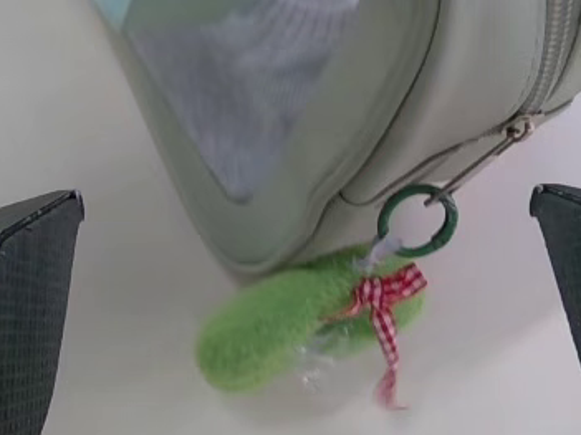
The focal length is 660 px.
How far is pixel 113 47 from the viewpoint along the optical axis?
10.02 inches

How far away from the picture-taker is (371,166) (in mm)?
155

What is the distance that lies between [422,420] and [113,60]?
174mm

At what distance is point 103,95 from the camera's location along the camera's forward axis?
24.6 centimetres

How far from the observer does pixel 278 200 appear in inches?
7.16

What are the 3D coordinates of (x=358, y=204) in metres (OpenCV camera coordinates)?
(0.017, -0.004, 0.168)

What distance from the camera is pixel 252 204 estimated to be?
19.9 cm

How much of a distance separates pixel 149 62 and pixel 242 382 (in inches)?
5.00

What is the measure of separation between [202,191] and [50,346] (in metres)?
0.14

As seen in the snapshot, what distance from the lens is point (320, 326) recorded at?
0.20m

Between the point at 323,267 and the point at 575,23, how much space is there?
91 mm

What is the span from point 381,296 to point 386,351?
2.1cm

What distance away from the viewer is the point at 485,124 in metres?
0.16

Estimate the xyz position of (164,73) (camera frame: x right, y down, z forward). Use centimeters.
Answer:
(-4.8, -5.5, 24.2)

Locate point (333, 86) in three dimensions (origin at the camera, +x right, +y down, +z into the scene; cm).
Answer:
(1.0, -3.1, 15.2)

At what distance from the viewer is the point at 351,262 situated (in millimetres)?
195

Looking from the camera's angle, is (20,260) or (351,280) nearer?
(20,260)

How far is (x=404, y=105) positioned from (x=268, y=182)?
2.33 inches

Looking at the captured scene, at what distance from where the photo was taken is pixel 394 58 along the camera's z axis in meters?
0.13
